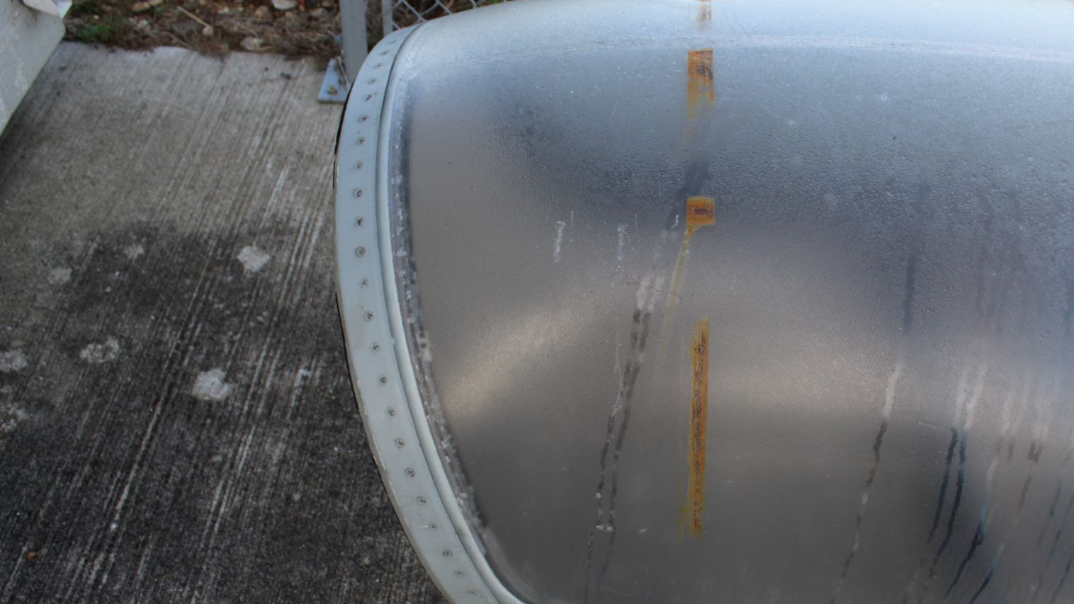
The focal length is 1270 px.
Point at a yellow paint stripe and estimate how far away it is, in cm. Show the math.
Location: (698, 428)
Endpoints: (696, 533), (701, 318)
Size in pixels = √((701 − 696)² + (533 − 318)²) = 215 px
Real size ≈ 22.7 cm
Depth = focal length × real size / size in pixels = 1270 × 22.7 / 215 = 134.1 cm
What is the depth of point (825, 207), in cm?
135.1
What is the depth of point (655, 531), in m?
1.398
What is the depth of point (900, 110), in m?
1.404
